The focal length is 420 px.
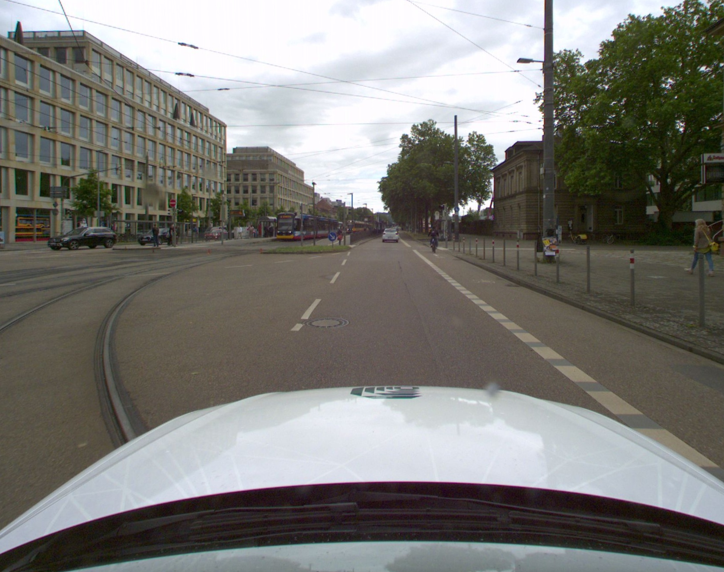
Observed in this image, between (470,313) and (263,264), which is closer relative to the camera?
(470,313)

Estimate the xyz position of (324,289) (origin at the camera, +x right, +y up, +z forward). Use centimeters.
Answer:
(-97, -4, 1126)

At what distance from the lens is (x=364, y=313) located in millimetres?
7994

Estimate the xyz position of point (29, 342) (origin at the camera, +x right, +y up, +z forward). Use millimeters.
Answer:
(-4476, -718, 6016)

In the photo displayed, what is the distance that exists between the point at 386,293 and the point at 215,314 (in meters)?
4.12

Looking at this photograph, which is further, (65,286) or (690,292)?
(65,286)

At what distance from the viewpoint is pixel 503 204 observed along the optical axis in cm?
5452

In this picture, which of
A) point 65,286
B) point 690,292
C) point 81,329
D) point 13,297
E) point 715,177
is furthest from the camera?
point 715,177

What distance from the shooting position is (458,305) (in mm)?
8774

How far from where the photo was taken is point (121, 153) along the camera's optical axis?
55750 mm

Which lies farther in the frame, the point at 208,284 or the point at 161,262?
the point at 161,262

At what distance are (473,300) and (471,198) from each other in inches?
2419

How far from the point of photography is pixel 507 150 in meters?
52.1

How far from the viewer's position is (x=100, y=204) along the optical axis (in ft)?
138

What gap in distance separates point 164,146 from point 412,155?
39.7 m

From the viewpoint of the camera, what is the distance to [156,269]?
16491 mm

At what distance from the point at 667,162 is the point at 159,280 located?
144 ft

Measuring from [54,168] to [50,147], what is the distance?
217 cm

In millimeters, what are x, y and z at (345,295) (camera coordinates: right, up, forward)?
(-388, -191, 10183)

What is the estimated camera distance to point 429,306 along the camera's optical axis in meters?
8.67

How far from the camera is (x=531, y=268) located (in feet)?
51.8

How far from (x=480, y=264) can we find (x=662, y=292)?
351 inches

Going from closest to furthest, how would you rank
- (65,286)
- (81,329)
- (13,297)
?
(81,329), (13,297), (65,286)
